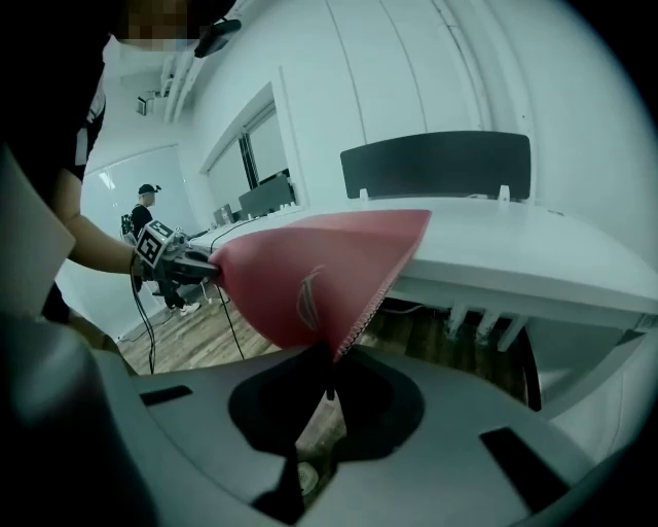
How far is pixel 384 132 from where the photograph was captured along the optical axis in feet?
2.047

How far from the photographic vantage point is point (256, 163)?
141.0 cm

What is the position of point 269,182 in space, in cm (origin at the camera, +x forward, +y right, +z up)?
(106.6, -46.5, 62.0)

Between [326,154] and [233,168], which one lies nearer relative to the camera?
[326,154]

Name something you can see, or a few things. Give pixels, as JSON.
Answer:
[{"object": "white table", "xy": [535, 256]}]

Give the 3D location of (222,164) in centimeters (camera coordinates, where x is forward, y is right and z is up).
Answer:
(167.2, -149.3, 137.6)

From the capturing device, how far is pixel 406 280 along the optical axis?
0.173m

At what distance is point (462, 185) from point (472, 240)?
21.02 inches

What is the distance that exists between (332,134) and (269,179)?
0.917m

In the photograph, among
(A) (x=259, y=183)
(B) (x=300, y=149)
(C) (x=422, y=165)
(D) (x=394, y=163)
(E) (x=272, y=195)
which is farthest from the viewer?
(A) (x=259, y=183)

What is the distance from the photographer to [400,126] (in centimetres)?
57.0

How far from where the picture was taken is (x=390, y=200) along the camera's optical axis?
636 mm

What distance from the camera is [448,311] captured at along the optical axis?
924mm

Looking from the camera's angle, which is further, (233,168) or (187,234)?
(187,234)

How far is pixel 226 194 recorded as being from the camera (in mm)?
1916

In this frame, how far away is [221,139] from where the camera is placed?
128.7cm

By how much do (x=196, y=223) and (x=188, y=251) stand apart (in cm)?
272.8

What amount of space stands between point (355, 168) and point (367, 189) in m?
0.123
